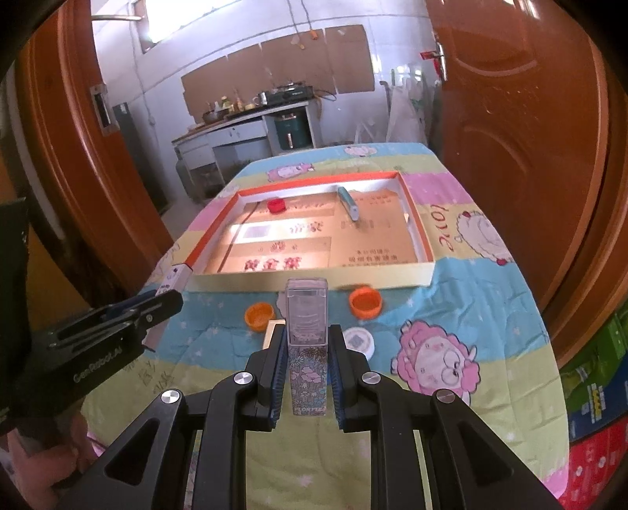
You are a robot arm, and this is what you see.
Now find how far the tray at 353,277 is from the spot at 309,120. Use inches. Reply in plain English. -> Roughly 64.2 in.
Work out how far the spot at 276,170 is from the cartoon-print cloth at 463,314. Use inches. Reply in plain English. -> It comes to 21.3 in.
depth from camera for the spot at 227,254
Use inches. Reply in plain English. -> It's about 13.3 in away.
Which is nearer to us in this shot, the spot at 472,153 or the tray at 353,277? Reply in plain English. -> The tray at 353,277, it seems.
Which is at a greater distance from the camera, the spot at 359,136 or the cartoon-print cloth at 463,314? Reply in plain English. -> the spot at 359,136
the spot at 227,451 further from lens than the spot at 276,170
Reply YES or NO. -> NO
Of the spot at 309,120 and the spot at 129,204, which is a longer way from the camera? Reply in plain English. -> The spot at 309,120, I'd say.
